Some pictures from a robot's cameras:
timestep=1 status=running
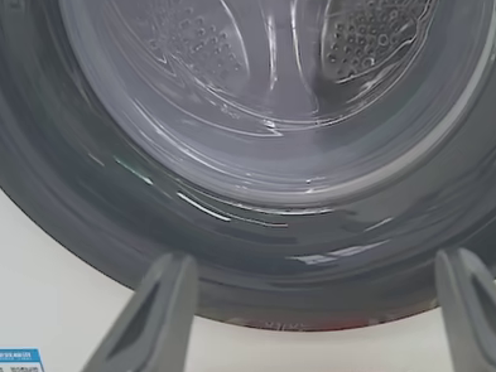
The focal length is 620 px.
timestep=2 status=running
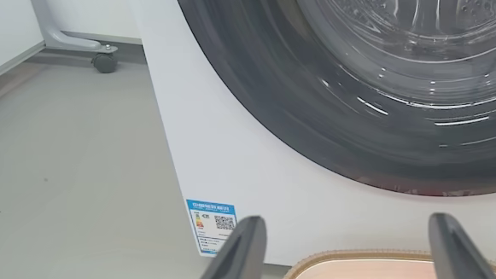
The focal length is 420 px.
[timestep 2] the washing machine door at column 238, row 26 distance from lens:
0.394 m
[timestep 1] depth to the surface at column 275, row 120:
0.505 m
